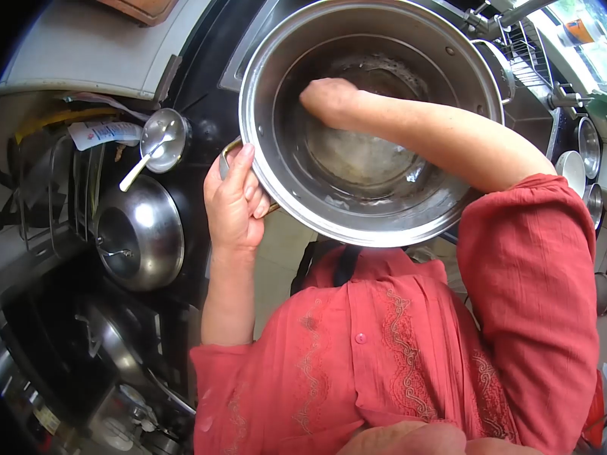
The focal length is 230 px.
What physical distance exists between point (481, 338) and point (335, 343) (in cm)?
15.4

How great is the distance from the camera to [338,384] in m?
0.183

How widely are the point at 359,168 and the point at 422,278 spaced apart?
0.722ft

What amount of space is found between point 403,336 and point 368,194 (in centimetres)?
25.2

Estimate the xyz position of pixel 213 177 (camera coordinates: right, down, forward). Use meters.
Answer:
(-0.102, -0.056, 0.245)

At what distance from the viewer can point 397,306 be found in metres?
0.224

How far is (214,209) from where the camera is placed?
8.96 inches

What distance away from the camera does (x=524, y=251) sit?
0.366 ft

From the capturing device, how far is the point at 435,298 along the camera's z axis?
208 millimetres

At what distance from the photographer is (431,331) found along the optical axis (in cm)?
17.6

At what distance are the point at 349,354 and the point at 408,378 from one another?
0.227 ft

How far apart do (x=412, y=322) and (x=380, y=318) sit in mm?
41

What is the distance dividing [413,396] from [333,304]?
15.1cm

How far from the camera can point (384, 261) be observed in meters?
0.385

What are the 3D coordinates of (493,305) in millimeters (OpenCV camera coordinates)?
(146, 60, 129)

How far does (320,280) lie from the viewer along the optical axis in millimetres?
413

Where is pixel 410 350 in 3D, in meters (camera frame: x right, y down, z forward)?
(0.096, 0.112, 0.176)

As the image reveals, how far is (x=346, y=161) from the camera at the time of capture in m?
0.386
